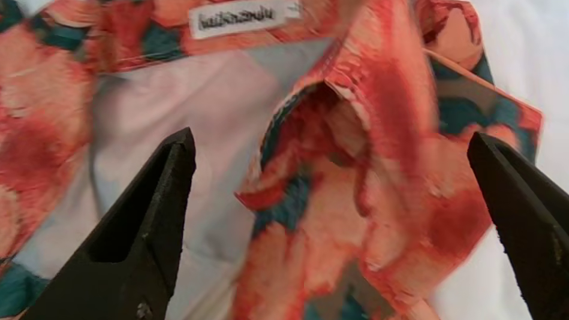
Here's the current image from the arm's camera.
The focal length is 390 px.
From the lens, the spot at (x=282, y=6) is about 20.6 cm away.
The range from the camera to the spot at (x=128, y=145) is 21.5 cm.
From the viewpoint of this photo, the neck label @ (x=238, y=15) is 20.7 cm away.
